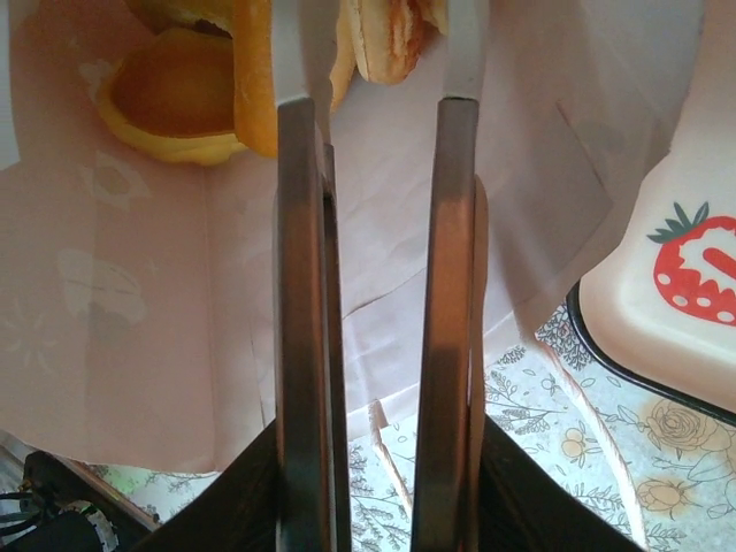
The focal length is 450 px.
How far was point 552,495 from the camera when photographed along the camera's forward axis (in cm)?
6.4

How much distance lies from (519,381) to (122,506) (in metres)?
0.362

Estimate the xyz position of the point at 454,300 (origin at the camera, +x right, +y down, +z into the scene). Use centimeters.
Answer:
(1.5, 0.4, 8.0)

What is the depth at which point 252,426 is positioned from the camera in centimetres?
18.8

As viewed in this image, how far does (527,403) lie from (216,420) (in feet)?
0.530

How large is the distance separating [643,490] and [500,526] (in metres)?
0.206

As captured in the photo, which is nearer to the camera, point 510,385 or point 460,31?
point 460,31

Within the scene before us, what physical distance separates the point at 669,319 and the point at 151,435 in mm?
232

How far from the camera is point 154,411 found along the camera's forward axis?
0.171 metres

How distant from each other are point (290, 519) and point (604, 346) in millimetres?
186

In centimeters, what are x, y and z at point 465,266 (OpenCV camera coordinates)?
(1.7, -0.3, 8.1)

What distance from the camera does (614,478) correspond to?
231 millimetres

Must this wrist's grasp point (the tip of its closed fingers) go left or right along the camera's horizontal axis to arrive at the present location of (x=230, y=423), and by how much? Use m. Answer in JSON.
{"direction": "left", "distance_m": 0.061}

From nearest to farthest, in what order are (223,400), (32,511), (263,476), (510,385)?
1. (263,476)
2. (223,400)
3. (510,385)
4. (32,511)

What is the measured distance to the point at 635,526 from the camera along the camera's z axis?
0.229m

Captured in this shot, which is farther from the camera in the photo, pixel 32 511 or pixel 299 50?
pixel 32 511

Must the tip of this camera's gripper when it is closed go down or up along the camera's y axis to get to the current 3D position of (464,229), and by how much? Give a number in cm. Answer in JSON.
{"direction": "up", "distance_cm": 4.1}

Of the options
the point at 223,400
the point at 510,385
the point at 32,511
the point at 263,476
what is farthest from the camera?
the point at 32,511

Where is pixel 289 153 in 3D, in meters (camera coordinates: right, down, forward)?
(-0.016, -0.025, 0.088)

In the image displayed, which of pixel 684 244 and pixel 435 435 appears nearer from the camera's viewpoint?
pixel 435 435

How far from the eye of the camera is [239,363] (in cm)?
20.3

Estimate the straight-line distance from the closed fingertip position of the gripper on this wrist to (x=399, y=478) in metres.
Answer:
0.206

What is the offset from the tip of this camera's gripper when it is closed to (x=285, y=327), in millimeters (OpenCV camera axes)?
(-17, -24, -16)

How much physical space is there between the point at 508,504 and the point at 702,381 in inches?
7.58

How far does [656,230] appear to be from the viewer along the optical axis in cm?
20.9

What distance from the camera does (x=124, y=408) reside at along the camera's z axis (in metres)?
0.162

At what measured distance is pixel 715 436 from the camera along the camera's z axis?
0.211 meters
